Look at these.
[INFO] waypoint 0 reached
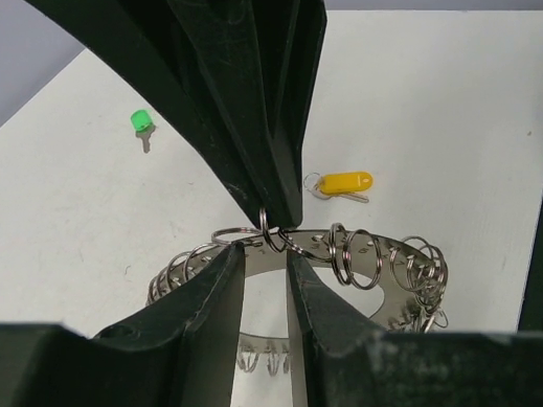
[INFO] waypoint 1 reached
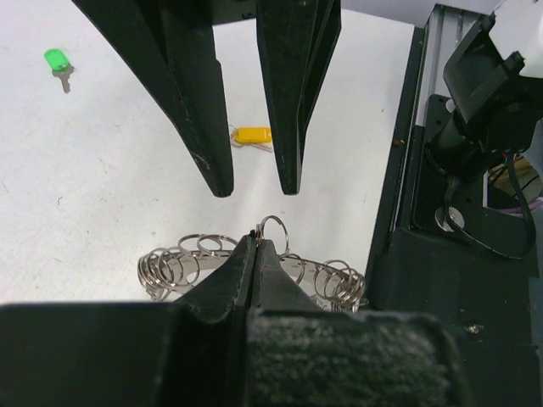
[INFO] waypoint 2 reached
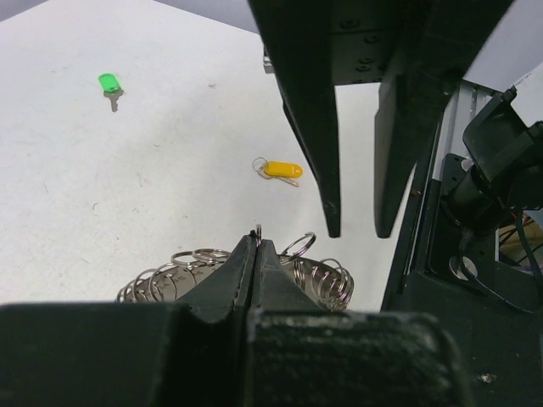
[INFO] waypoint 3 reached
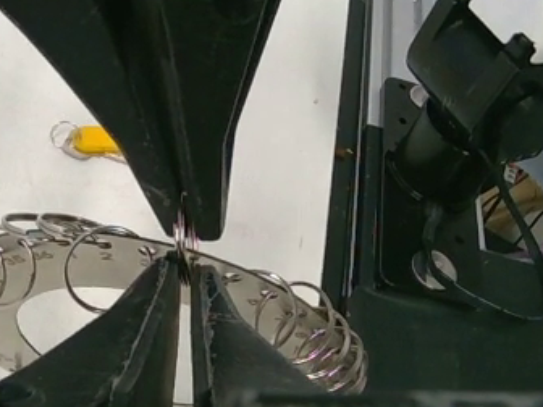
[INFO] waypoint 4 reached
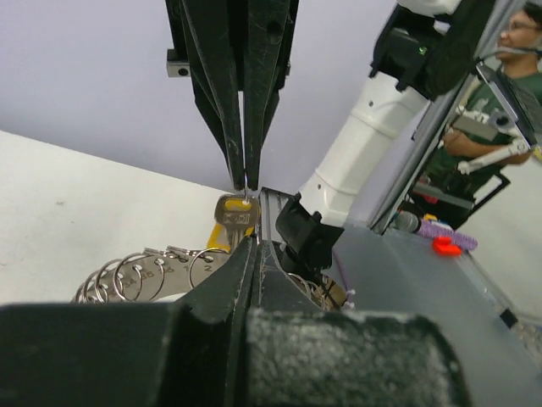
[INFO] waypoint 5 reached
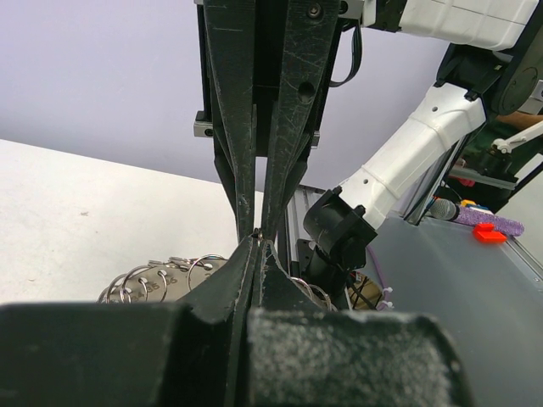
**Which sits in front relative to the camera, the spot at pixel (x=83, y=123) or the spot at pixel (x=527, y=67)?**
the spot at pixel (x=527, y=67)

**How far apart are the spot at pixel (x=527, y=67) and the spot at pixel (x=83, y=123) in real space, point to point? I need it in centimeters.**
74.2 centimetres

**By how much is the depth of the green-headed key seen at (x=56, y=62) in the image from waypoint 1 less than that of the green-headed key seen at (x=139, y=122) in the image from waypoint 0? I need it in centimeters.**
8.9 centimetres

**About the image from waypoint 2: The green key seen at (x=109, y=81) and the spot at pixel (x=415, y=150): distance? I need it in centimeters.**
48.0 centimetres

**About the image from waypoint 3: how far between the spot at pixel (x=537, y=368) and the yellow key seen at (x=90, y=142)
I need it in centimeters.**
31.1 centimetres

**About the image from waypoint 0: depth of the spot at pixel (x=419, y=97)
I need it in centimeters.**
41.8 centimetres

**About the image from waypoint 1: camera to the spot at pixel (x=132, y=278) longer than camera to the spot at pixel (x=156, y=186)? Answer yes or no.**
no

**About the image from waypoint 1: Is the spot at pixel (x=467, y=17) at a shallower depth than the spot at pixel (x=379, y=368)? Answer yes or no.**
no

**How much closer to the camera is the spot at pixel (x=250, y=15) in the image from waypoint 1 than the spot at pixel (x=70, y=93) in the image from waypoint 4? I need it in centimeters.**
52.3 centimetres

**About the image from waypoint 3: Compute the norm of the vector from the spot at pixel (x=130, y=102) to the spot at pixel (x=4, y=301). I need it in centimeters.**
7.5 centimetres

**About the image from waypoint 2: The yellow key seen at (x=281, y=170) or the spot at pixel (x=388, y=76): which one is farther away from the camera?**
the yellow key seen at (x=281, y=170)

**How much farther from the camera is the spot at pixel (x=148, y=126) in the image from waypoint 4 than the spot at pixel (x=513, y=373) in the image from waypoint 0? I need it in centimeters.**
67.6 centimetres

